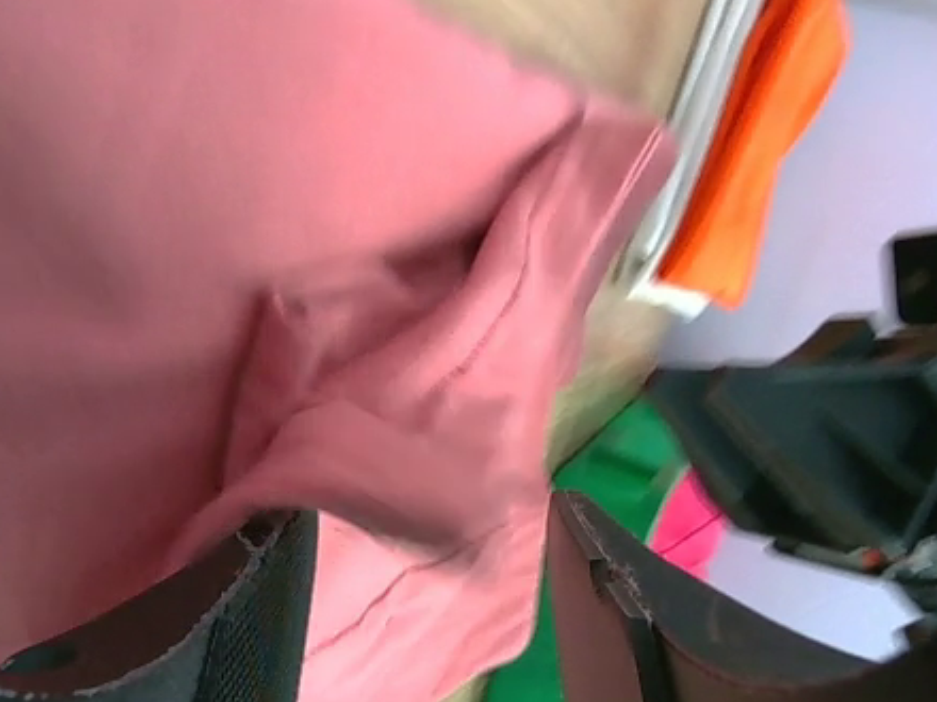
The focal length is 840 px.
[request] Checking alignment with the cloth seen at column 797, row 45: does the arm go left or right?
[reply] right
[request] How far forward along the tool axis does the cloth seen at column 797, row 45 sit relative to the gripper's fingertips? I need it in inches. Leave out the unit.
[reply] 12.6
